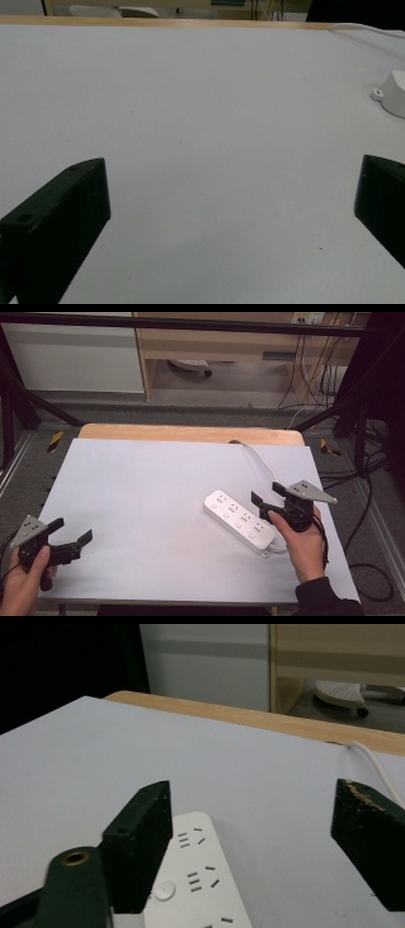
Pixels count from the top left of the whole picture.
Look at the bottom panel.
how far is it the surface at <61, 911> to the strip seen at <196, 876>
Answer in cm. 16.4
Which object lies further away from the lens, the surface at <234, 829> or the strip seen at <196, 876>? surface at <234, 829>
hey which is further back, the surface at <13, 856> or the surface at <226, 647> surface at <226, 647>
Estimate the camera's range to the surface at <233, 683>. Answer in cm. 146.1
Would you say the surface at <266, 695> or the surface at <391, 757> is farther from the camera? surface at <266, 695>
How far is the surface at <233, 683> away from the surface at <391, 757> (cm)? 122.7
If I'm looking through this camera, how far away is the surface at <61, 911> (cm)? 5.2
